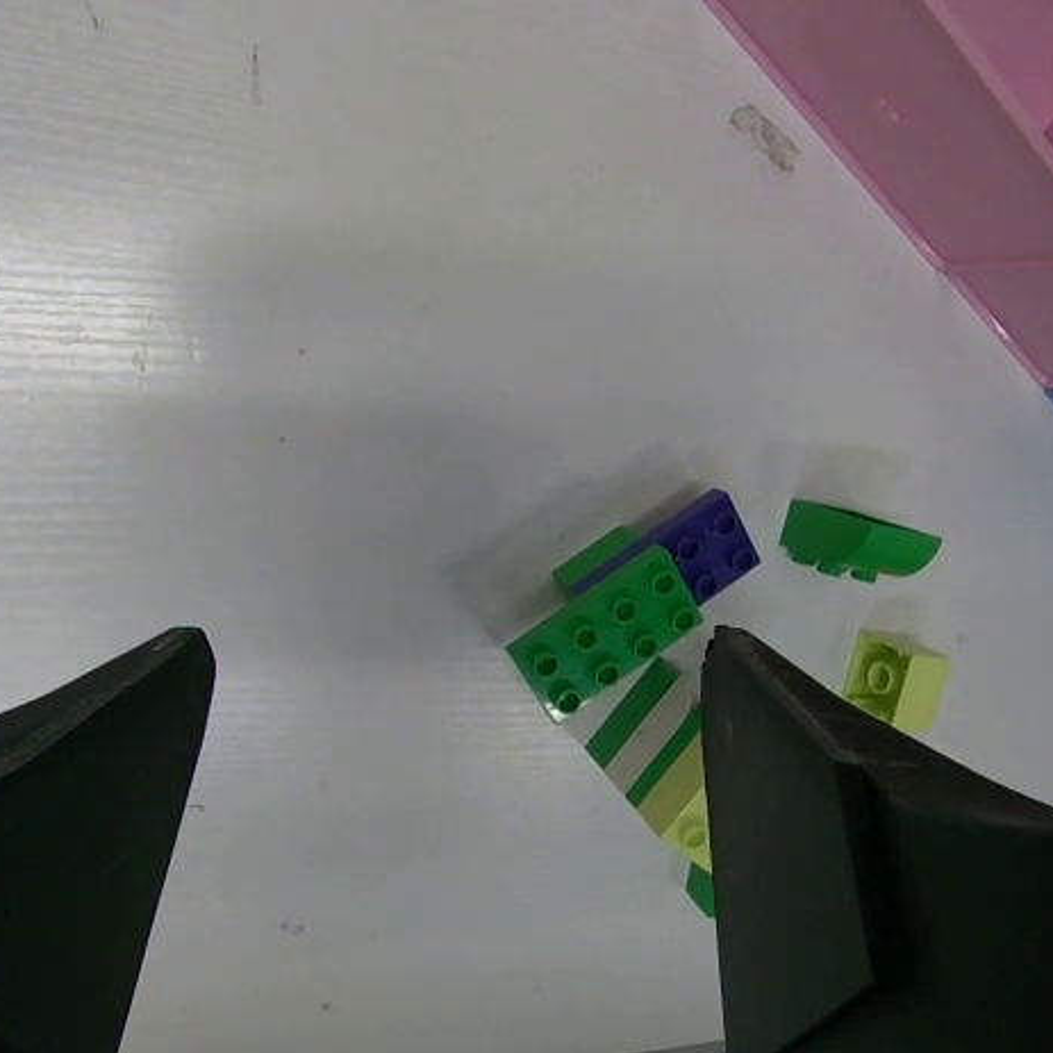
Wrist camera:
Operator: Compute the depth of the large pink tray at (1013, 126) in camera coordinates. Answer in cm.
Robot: 25.4 cm or so.
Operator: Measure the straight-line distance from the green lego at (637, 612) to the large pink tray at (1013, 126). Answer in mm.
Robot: About 179 mm.
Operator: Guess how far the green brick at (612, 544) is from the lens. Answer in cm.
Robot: Maybe 32.5 cm.
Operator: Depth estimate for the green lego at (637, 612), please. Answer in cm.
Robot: Depth: 29.6 cm.
